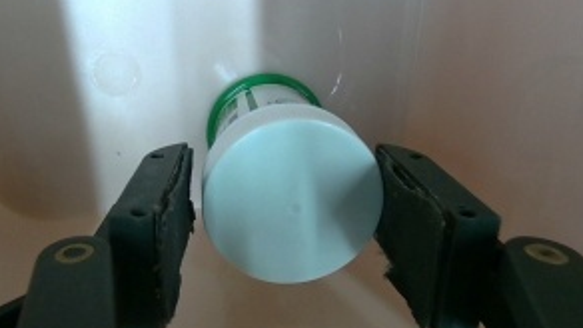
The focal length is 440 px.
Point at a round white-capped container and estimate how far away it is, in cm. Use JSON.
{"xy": [292, 181], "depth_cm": 7.7}
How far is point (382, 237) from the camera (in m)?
0.086
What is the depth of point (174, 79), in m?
0.136
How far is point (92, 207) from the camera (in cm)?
14.7
